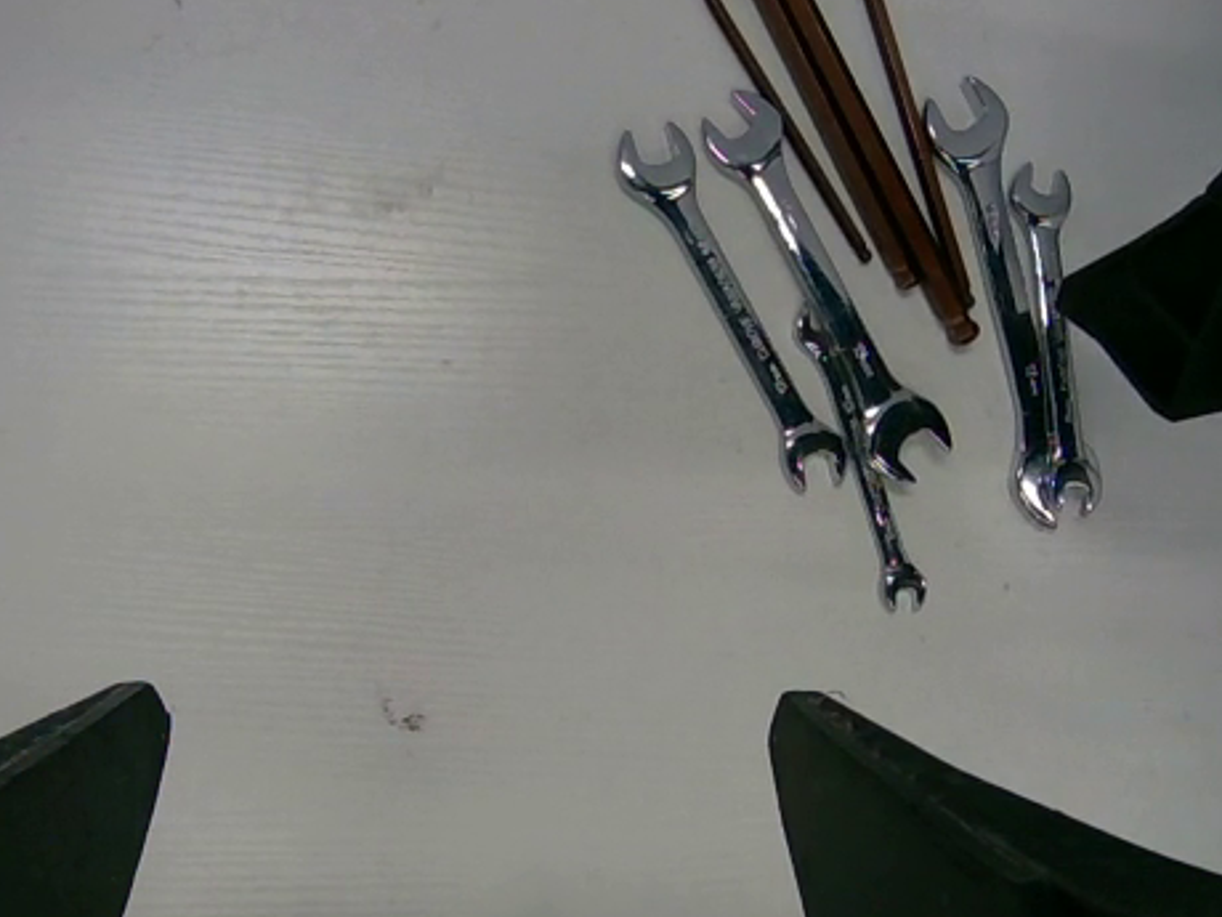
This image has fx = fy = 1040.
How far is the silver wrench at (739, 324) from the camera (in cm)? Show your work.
True size ≈ 12.0 cm
Endpoints: (656, 163), (807, 456)
Size in pixels = √((807 - 656)² + (456 - 163)²) = 330 px
Distance = focal length · true size / size in pixels = 1040 · 12.0 / 330 = 37.8 cm
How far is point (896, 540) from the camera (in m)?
0.39
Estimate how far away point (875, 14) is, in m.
0.38
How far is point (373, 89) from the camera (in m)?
0.37
